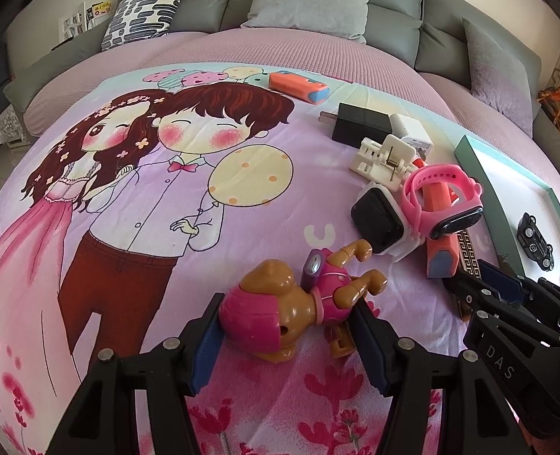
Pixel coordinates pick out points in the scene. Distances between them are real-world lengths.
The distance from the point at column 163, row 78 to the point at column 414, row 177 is 345 mm.
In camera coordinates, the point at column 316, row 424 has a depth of 83 mm.
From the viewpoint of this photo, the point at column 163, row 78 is 262 mm away.
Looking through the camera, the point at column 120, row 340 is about 97 mm away.
